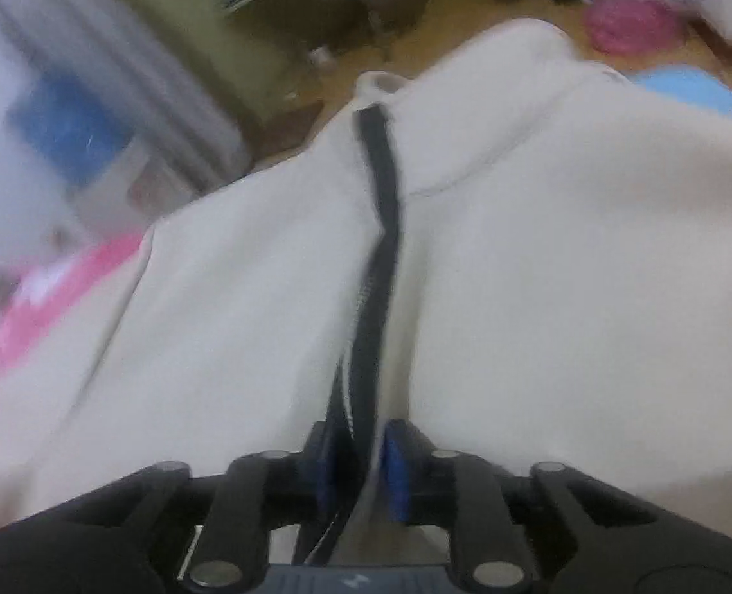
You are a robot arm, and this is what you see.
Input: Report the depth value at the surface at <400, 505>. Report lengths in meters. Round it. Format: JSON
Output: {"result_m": 0.1}
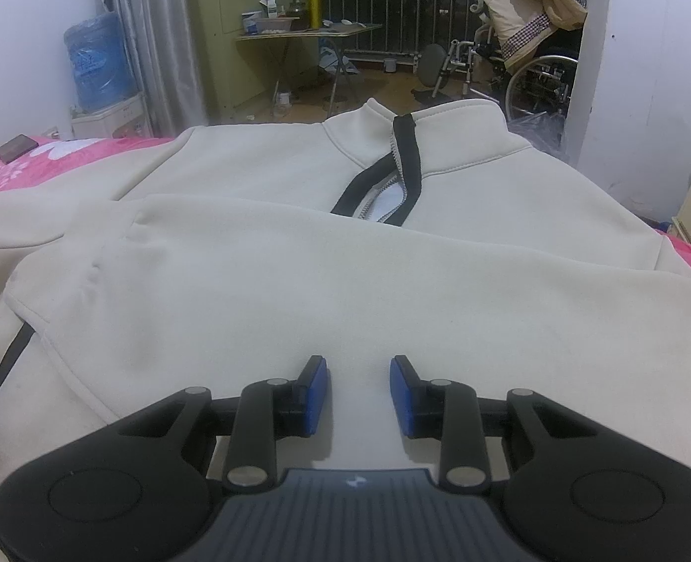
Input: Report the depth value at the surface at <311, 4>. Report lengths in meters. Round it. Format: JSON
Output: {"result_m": 1.4}
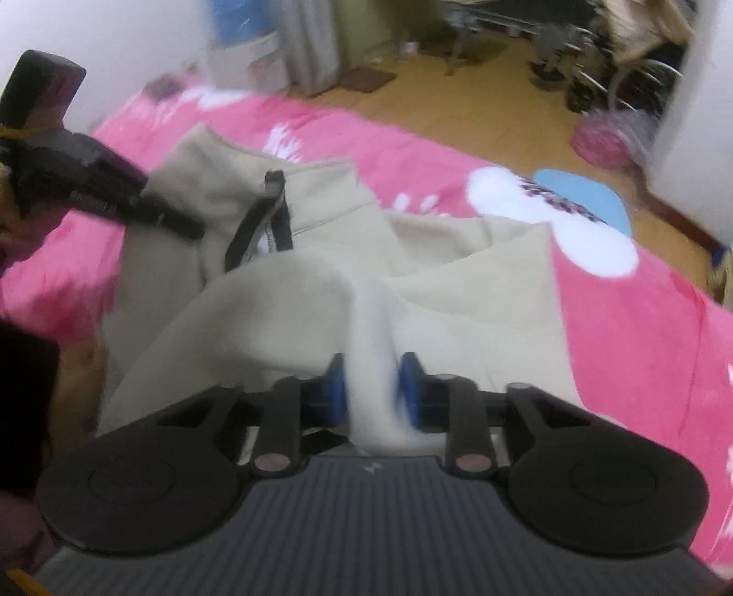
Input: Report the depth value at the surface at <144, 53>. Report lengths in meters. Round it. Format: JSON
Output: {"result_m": 0.9}
